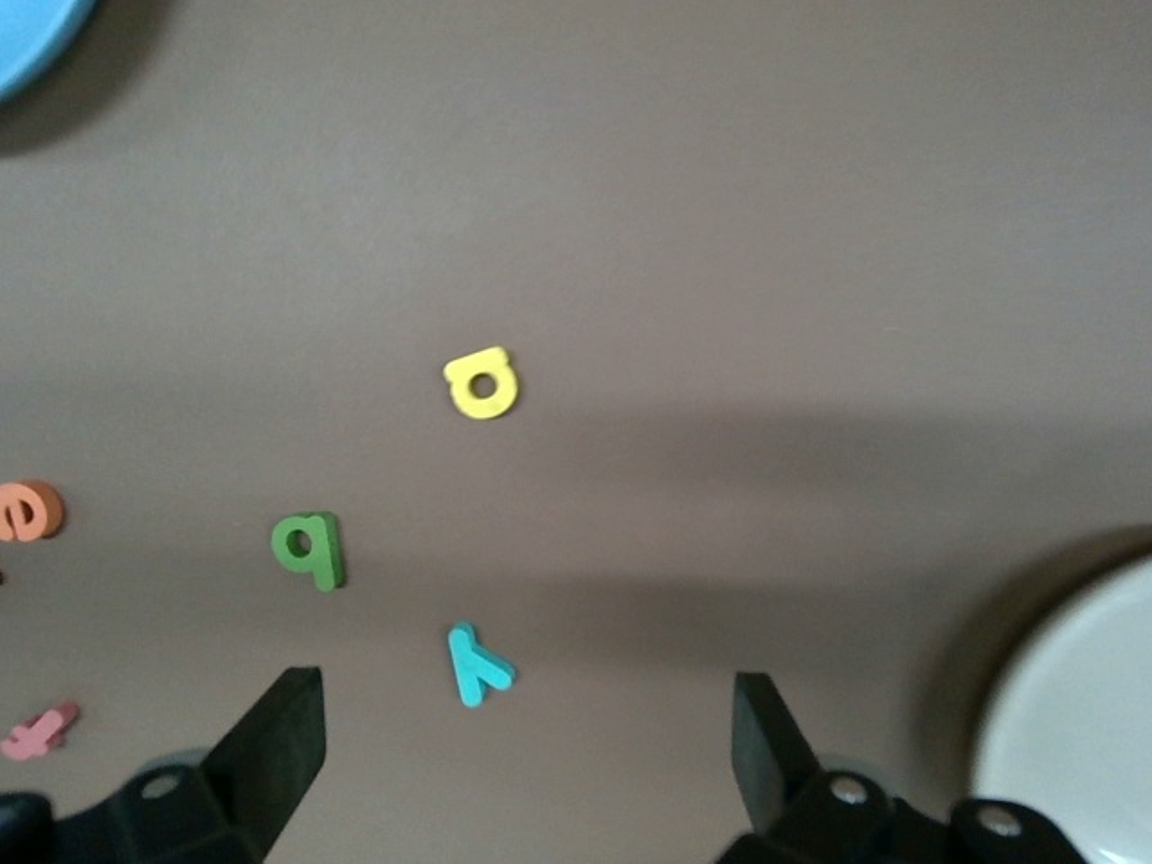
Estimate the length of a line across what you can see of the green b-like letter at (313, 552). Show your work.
True span: about 2.6 cm
Endpoints: (276, 557), (338, 549)
Span in the image = sqrt((338 - 276)^2 + (557 - 549)^2) = 63 px
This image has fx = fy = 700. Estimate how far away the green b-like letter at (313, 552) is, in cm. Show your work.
Distance from the camera = focal length * true span / span in the image = 700 * 2.6 / 63 = 28.9 cm
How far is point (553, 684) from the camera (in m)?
0.294
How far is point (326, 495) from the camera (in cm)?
28.5
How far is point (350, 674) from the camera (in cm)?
29.8
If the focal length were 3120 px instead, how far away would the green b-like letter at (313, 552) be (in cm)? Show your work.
Distance from the camera = focal length * true span / span in the image = 3120 * 2.6 / 63 = 128.8 cm
